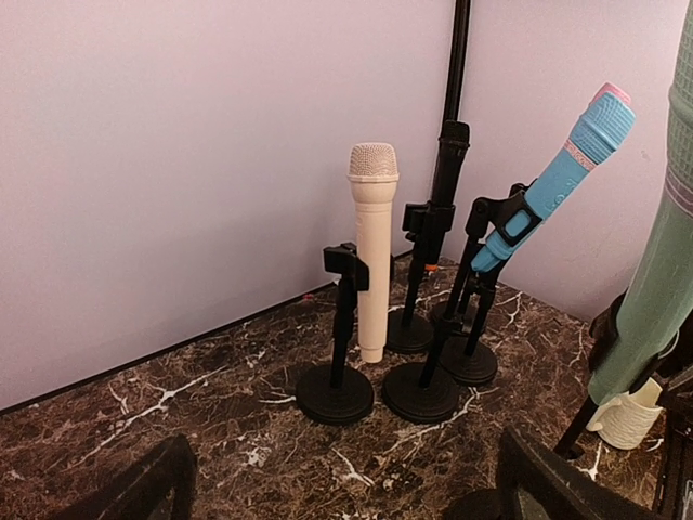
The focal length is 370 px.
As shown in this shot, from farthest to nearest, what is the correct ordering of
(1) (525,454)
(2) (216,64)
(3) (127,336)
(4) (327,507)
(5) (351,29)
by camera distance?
1. (5) (351,29)
2. (3) (127,336)
3. (2) (216,64)
4. (4) (327,507)
5. (1) (525,454)

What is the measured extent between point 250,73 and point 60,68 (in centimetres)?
27.9

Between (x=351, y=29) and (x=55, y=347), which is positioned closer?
(x=55, y=347)

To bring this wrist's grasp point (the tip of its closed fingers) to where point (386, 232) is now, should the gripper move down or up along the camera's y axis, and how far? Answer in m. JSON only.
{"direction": "up", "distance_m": 0.082}

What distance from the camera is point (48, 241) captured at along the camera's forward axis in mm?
381

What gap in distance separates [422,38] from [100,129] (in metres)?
0.700

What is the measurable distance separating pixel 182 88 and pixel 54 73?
179 millimetres

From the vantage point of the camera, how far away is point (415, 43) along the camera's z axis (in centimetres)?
72.5

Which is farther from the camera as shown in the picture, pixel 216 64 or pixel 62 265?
pixel 216 64

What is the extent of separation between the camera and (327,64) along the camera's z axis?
0.593 meters

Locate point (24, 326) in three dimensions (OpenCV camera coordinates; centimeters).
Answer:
(-43.4, 9.0, 38.3)

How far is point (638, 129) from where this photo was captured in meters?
0.582

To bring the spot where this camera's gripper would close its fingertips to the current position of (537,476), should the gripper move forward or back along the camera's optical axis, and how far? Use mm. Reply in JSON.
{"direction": "back", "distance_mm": 25}

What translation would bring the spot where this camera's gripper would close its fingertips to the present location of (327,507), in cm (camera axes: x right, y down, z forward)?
(-1.3, 21.2, 25.1)

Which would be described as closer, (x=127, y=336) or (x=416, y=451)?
(x=416, y=451)

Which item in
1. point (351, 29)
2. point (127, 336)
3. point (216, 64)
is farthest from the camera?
point (351, 29)

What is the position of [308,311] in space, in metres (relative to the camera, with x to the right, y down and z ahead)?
(-0.055, 0.092, 0.687)

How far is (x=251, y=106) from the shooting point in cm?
52.9

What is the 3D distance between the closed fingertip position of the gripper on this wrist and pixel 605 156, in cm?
32.1

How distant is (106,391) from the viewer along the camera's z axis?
0.444 metres

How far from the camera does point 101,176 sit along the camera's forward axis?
0.408 meters

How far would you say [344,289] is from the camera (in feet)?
1.349

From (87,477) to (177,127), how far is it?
46.8 centimetres

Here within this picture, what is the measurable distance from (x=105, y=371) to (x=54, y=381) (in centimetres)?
9.0

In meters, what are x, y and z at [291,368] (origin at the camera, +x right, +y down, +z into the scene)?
(-0.069, 0.162, 0.546)

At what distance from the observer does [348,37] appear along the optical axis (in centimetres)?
59.6
